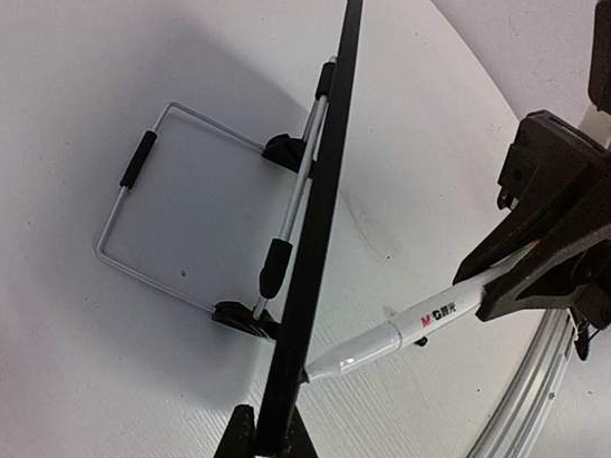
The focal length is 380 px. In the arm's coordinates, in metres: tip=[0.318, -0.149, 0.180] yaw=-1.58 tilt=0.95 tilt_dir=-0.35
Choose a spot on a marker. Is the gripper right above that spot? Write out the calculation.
Marker: at (440, 309)
Spot straight below the gripper: (163, 393)
Gap right in the image: about 0.050 m
Gap up in the image: about 0.029 m
Image right, in the arm's axes = (cos(yaw), sin(yaw)) = (cos(-1.58), sin(-1.58)) = (-0.009, -1.000)
Image up, in the arm's axes = (-sin(yaw), cos(yaw)) = (1.000, -0.009)
Move = gap right * image right + gap up * image up = 0.050 * (-0.009, -1.000) + 0.029 * (1.000, -0.009) = (0.029, -0.050) m
New position = tip + move = (0.318, -0.149) + (0.029, -0.050) = (0.347, -0.199) m
Length of the move = sqrt(0.029^2 + (-0.050)^2) = 0.058 m
Lined up (within 0.02 m)? 0.058 >= 0.02, so no
